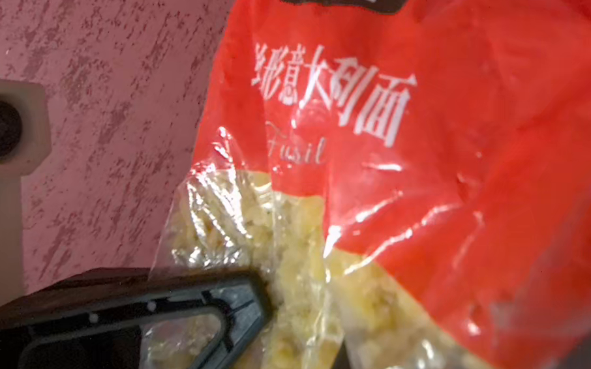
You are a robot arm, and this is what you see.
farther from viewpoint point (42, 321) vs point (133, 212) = Point (133, 212)
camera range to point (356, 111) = 91 mm
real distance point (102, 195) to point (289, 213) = 440 mm
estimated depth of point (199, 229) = 166 mm
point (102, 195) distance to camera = 530 mm
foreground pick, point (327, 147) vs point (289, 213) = Point (327, 147)
